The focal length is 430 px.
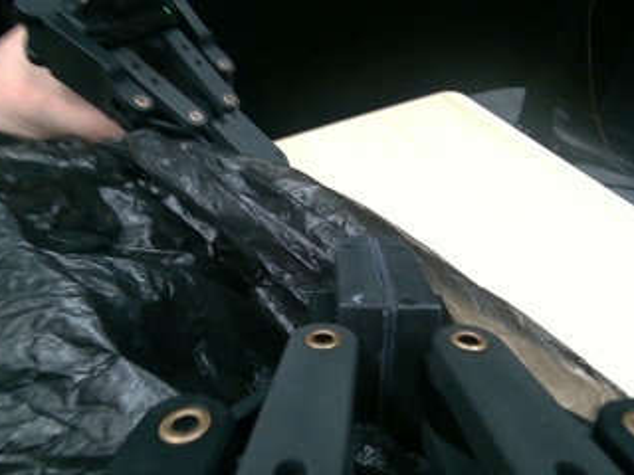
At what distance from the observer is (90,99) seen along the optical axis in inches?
7.60

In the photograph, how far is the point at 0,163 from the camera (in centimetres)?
17.4

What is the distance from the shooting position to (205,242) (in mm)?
165

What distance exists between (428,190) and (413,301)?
15.80 inches

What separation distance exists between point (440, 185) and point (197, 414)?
44.4 cm

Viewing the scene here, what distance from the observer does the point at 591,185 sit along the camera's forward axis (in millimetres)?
446

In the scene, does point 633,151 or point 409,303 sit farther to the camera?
point 633,151

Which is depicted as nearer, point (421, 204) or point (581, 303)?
point (581, 303)

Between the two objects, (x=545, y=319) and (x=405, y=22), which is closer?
(x=545, y=319)

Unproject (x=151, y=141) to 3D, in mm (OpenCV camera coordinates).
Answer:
(-67, -39, 176)

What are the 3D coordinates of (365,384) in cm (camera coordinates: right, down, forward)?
(0.9, 2.9, 8.3)

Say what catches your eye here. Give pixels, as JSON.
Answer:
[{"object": "film", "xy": [105, 297]}]

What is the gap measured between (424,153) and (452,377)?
47.8cm

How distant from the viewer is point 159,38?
0.207 metres

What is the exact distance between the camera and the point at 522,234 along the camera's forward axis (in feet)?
1.328

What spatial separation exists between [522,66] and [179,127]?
1.633 meters

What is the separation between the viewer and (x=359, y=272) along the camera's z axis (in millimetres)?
91

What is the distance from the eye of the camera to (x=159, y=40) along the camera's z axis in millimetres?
207
